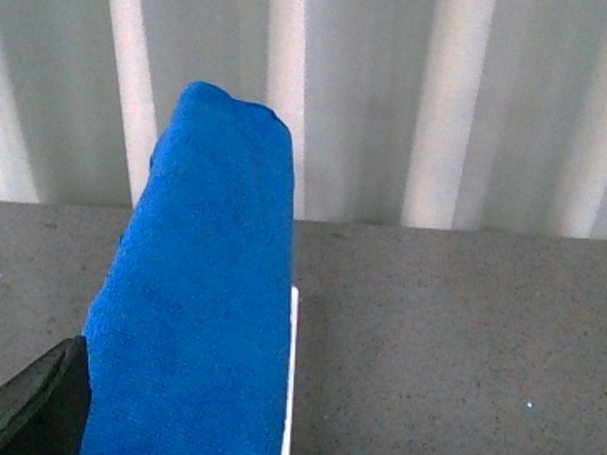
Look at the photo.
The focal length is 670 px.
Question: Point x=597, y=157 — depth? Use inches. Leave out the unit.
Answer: 25.5

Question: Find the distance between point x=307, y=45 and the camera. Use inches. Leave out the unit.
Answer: 22.8

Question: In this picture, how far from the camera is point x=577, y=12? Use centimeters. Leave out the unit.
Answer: 59.8

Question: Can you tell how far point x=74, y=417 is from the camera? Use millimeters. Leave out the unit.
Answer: 95

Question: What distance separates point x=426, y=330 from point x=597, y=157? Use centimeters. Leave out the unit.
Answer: 26.2

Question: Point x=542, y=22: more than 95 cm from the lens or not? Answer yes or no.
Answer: No.

